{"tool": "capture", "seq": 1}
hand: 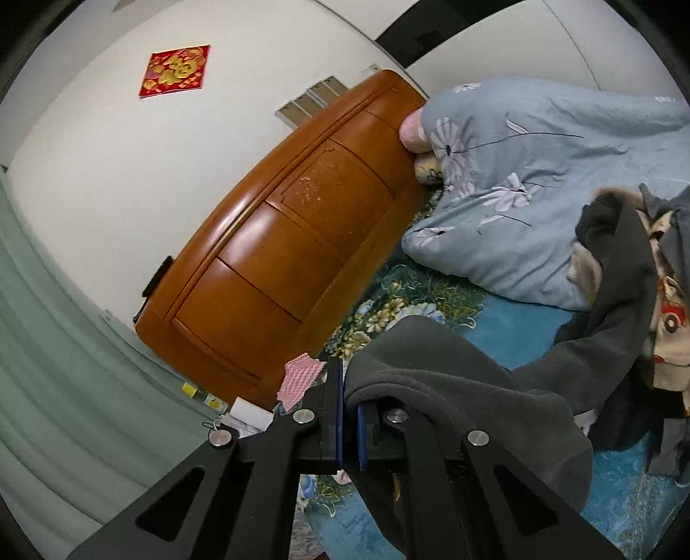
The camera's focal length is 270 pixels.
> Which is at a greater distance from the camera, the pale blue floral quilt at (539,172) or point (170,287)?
point (170,287)
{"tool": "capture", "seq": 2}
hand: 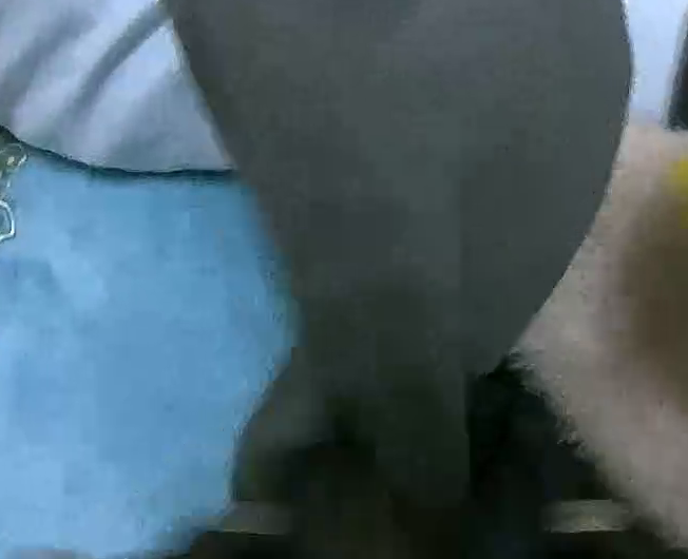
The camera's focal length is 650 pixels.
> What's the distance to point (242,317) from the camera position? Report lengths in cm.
24.8
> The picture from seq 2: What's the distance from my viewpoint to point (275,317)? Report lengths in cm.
24.3
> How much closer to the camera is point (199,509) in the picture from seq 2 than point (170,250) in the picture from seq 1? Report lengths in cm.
65.4
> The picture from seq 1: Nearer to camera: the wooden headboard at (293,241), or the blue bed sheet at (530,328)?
blue bed sheet
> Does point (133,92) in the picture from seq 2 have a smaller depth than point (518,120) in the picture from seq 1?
yes
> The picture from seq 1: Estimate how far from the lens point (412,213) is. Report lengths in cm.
108.3
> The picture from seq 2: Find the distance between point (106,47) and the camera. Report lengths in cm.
23.7
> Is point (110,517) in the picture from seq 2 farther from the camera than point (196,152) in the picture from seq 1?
no
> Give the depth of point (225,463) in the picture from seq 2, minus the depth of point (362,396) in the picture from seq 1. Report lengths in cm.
15.2
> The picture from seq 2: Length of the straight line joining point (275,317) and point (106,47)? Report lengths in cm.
12.8
